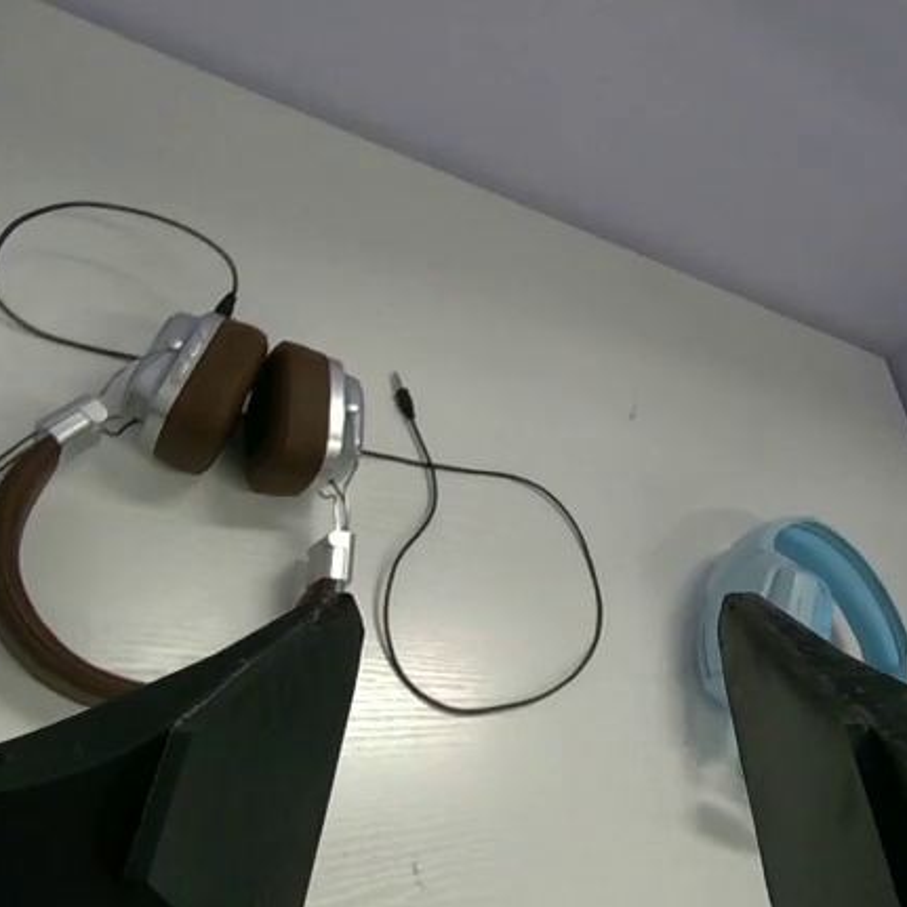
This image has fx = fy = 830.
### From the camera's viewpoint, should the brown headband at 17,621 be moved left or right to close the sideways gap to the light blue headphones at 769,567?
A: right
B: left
A

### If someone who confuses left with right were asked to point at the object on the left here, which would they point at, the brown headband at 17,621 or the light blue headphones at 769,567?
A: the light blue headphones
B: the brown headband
A

